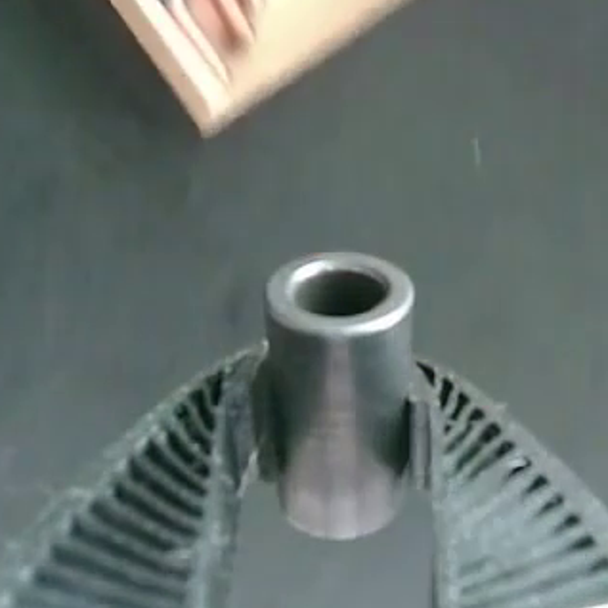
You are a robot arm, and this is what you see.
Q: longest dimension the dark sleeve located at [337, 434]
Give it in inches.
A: It comes to about 1.7in.
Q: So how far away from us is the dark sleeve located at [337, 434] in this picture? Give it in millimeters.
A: About 118mm.
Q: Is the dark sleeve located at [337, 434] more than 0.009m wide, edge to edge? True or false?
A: true
